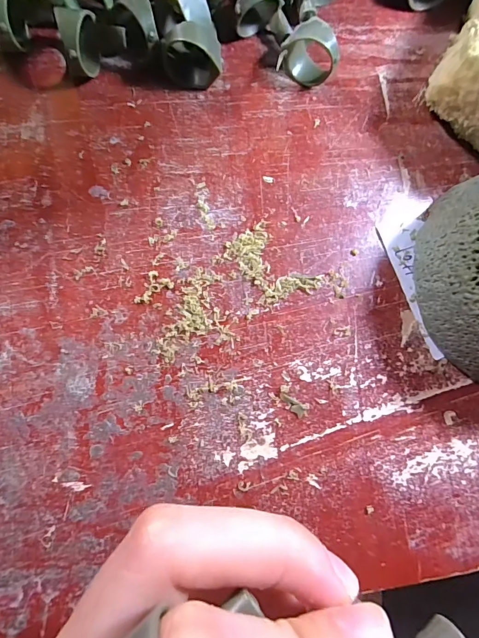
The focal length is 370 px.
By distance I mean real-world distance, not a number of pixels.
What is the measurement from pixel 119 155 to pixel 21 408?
0.122 m

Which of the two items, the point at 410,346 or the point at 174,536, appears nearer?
the point at 174,536

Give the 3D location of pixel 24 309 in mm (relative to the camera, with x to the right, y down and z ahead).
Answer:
(-94, -4, 160)

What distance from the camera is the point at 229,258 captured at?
174 mm

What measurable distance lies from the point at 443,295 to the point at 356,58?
13.7 centimetres

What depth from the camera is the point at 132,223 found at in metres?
0.171

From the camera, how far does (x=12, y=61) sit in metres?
0.173

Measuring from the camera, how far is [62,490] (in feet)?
0.501

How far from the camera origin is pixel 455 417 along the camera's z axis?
180mm

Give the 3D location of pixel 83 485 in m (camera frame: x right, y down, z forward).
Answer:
(-0.066, 0.070, 0.154)

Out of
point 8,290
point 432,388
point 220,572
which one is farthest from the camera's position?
point 432,388

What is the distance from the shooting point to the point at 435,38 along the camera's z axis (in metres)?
0.204

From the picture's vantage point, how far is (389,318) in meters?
0.182

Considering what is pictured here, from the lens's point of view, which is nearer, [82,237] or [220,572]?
[220,572]

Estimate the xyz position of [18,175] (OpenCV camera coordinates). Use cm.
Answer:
(-10.0, -6.5, 16.6)

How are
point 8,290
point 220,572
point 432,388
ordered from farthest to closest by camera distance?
1. point 432,388
2. point 8,290
3. point 220,572

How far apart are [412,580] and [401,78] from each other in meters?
0.253

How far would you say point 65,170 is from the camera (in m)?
0.170

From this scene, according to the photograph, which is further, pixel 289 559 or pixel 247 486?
pixel 247 486

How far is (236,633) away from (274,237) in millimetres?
150

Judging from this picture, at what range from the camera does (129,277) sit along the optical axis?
16.7 centimetres

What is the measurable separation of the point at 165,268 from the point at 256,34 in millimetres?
135

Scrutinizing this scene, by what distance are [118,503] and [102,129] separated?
0.557ft
